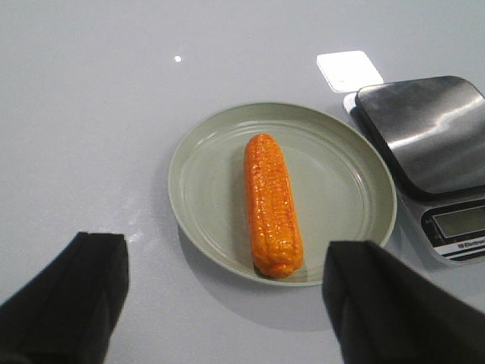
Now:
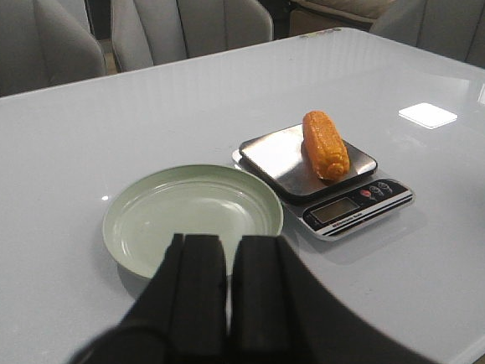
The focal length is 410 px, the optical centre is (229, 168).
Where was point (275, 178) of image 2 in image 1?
[397, 155]
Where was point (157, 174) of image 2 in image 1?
[245, 108]
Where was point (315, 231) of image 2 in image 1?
[433, 246]
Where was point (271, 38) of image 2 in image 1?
out of view
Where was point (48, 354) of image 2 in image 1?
hidden
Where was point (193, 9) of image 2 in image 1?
out of view
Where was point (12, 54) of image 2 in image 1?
out of view
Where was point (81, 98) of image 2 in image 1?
out of view
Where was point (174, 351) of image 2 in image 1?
on the gripper
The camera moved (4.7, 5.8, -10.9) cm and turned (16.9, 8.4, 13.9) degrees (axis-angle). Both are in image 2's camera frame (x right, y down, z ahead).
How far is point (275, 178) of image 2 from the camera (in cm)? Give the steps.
Same point in image 1: (397, 155)
Lens distortion: small
With the camera's turn undone = (397, 155) rotated by (-16.9, -8.4, -13.9) degrees = (340, 243)
Parallax in x = 340 − 275 = 65 px
Pixels from centre = 340 − 229 = 111 px
Depth = (focal length × move right − pixels from centre × move ahead) / parallax = (410 × 4.7 − 111 × (-10.9)) / 65 = (1927 − (-1209.9)) / 65 = 3136.9 / 65 = 48.3 cm
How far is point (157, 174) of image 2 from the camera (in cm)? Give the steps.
Same point in image 1: (245, 108)
Lens distortion: small
With the camera's turn undone = (245, 108) rotated by (-16.9, -8.4, -13.9) degrees = (185, 234)
Parallax in y = 234 − 174 = 60 px
Pixels from centre = 234 − 168 = 66 px
Depth = (focal length × move down − pixels from centre × move ahead) / parallax = (410 × 5.8 − 66 × (-10.9)) / 60 = (2378 − (-719.4)) / 60 = 3097.4 / 60 = 51.6 cm
